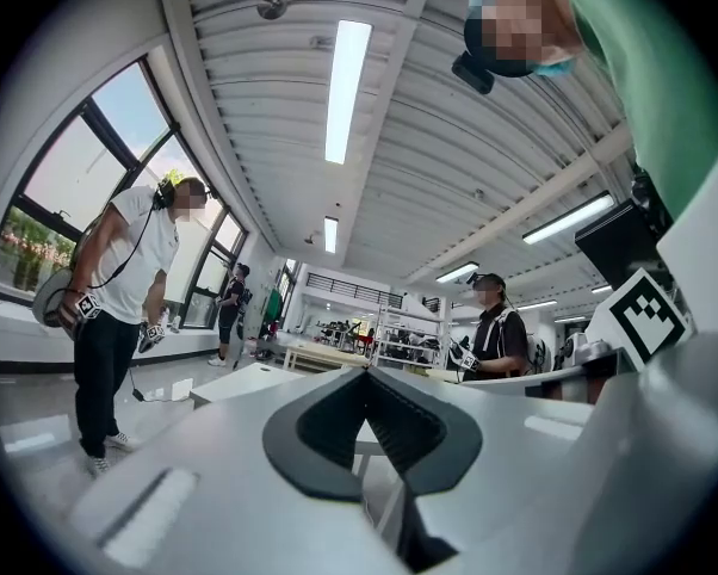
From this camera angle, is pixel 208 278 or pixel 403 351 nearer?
pixel 208 278

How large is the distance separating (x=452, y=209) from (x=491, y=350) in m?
1.962

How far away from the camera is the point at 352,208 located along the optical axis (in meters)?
2.384

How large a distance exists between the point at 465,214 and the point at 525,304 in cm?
401.3

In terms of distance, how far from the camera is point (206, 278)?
104.33 inches

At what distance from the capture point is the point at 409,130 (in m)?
1.302

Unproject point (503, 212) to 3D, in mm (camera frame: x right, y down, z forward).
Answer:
(1912, -977, 1876)

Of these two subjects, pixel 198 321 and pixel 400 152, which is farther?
pixel 198 321

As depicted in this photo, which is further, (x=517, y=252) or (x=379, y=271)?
(x=379, y=271)

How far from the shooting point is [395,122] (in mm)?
1253

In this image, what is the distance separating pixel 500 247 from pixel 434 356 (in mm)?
3147

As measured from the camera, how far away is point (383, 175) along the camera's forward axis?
193.0cm

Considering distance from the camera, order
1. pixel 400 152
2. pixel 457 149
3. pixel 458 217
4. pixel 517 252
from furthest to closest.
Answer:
pixel 517 252 → pixel 458 217 → pixel 400 152 → pixel 457 149

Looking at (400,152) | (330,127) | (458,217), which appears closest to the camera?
(330,127)

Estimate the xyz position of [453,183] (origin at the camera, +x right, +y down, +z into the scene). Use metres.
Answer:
(1.090, -1.202, 1.744)

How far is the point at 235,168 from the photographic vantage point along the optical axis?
197.4 centimetres

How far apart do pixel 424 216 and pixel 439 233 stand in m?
0.489

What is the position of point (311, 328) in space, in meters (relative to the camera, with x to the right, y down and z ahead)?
(-1.580, 1.386, 5.888)

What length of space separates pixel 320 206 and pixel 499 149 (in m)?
2.538

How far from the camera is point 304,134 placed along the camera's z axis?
59.93 inches

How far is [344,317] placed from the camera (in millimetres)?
6145

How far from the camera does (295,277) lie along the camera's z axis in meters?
5.657

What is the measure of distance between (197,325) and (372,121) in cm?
395.6
